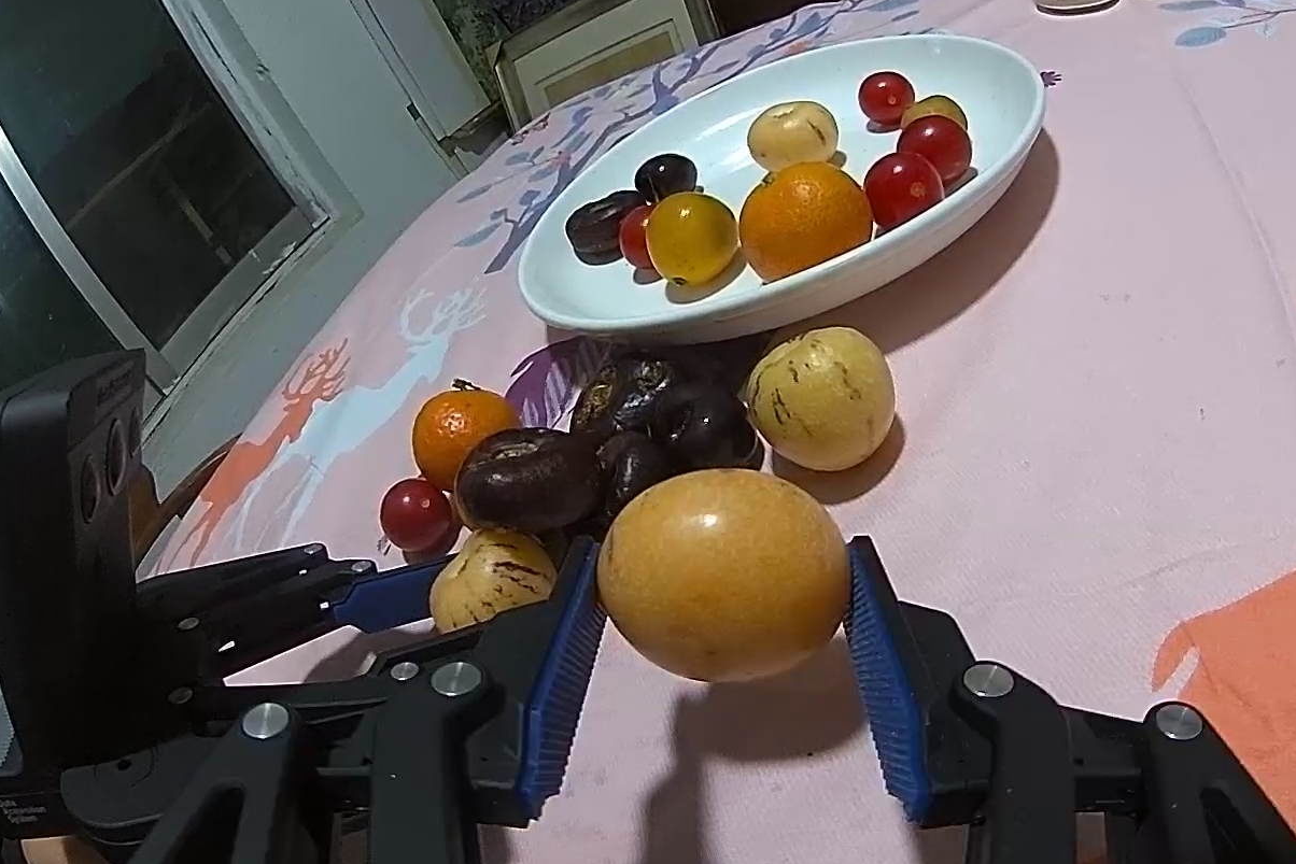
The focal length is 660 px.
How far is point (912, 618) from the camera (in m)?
0.093
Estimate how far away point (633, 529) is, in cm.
10.9
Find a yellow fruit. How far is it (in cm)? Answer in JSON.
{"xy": [721, 572], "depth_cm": 10.2}
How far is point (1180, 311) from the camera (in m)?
0.163
